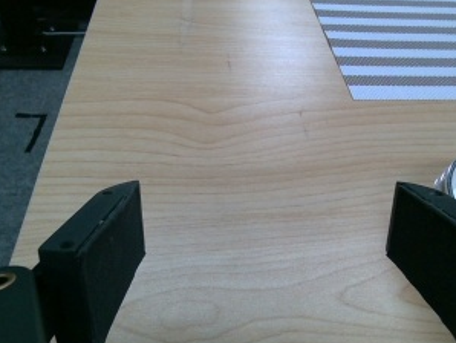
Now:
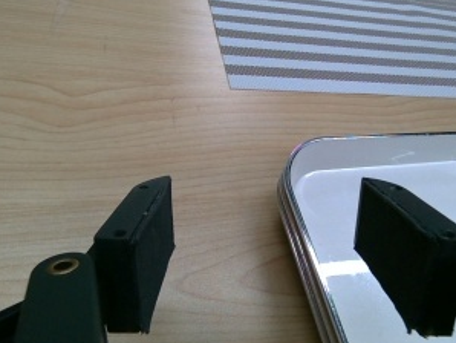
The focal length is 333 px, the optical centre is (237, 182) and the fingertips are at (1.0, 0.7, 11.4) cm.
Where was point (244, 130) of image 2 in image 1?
[375, 143]
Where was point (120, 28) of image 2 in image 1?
[239, 44]
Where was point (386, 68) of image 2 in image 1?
out of view
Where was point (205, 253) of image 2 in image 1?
[361, 266]
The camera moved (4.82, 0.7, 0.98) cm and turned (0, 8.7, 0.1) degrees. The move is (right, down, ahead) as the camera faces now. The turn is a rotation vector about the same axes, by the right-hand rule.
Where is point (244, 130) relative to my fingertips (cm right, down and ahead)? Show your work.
Match in image 1: (375, 143)
Lens distortion: small
Corrected for the turn = (375, 143) rotated by (0, -8.7, -0.1) degrees = (319, 145)
Parallax in x = 319 - 244 = 75 px
Pixels from centre = 319 - 237 = 82 px
Depth = (focal length * move right - pixels from centre * move ahead) / parallax = (333 * 4.82 - 82 * 0.98) / 75 = (1605.06 - 80.36) / 75 = 1524.7 / 75 = 20.3 cm
Right of the camera = (x - centre x) * depth / focal length = (244 - 237) * 20.3 / 333 = 0.4 cm
Down from the camera = (y - centre y) * depth / focal length = (130 - 182) * 20.3 / 333 = -3.2 cm
From the fingertips = (right, down, depth) - fingertips = (0.4, -3.2, 20.3) - (1.0, 0.7, 11.4) = (-0.6, -3.9, 8.9) cm
If I closed now, would that point be between the fingertips? no
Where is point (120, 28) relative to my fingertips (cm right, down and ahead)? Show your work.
Match in image 1: (239, 44)
Lens distortion: small
Corrected for the turn = (239, 44) rotated by (0, -8.7, -0.1) degrees = (188, 43)
Parallax in x = 188 - 120 = 68 px
Pixels from centre = 188 - 237 = -49 px
Depth = (focal length * move right - pixels from centre * move ahead) / parallax = (333 * 4.82 - (-49) * 0.98) / 68 = (1605.06 - (-48.02)) / 68 = 1653.08 / 68 = 24.3 cm
Right of the camera ~ -8.7 cm
Down from the camera ~ -11.4 cm
From the fingertips = (right, down, depth) - fingertips = (-8.7, -11.4, 24.3) - (1.0, 0.7, 11.4) = (-9.7, -12.1, 12.9) cm
If I closed now, would that point be between the fingertips? no
